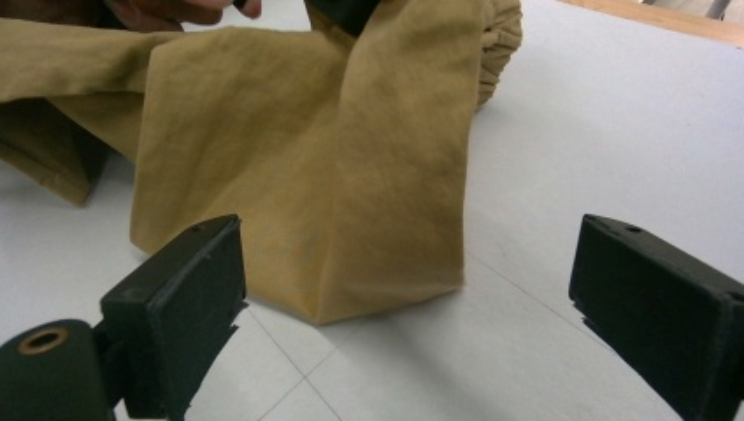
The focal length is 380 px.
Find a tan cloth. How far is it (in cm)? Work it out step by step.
Location: (290, 128)
Opposite edges: (258, 30), (273, 302)
Span in the image = √((273 − 258)² + (302 − 30)²) = 272 px
Actual span ≈ 12.1 cm
Depth = focal length × actual span ÷ span in the image = 380 × 12.1 ÷ 272 = 16.9 cm
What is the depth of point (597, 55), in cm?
30.5
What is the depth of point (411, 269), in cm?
14.0
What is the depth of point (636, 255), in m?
0.073
